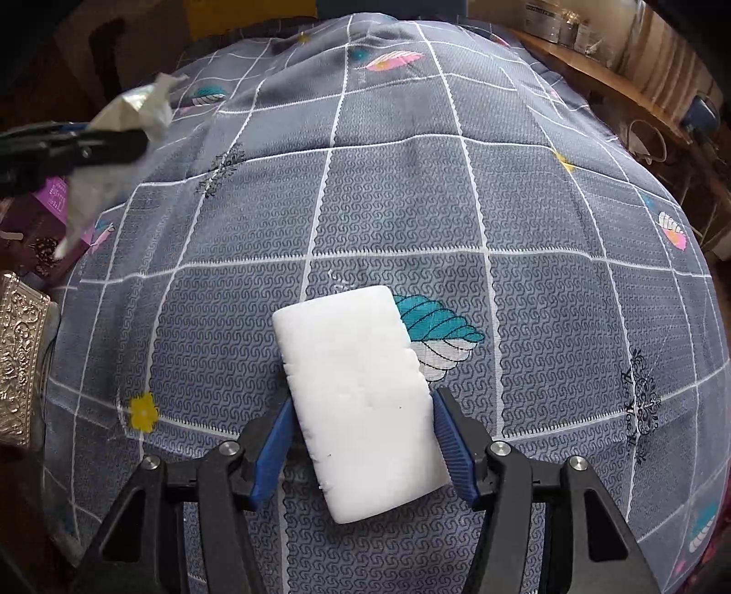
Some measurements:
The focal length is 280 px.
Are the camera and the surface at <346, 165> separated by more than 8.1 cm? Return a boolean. true
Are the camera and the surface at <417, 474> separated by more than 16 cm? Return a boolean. false
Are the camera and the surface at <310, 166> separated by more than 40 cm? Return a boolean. false
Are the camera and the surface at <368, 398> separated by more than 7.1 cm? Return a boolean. true
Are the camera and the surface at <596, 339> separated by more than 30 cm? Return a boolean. false
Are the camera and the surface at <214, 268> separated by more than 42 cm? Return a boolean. false
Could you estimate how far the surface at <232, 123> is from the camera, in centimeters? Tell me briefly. The surface at <232, 123> sits about 22.8 cm away.
